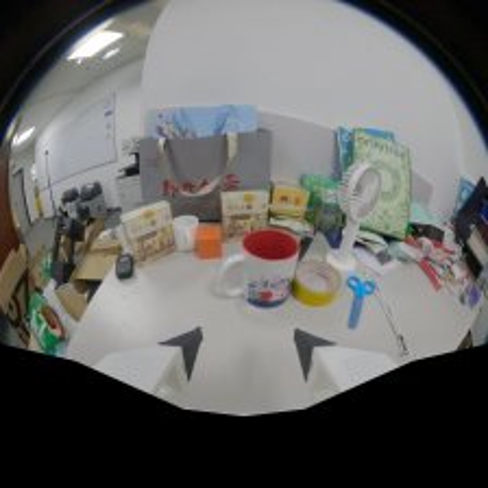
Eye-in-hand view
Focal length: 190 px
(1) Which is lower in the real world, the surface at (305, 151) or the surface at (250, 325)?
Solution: the surface at (250, 325)
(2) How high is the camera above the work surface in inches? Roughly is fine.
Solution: 9 inches
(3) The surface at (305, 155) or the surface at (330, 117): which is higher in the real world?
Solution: the surface at (330, 117)
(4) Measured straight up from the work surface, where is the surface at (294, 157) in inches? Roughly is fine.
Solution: 7 inches
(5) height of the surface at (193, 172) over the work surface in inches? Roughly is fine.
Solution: 6 inches
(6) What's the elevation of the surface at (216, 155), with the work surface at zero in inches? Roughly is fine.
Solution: 7 inches
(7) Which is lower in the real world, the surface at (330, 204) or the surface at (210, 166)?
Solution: the surface at (330, 204)
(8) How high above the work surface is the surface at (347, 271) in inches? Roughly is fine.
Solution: 0 inches
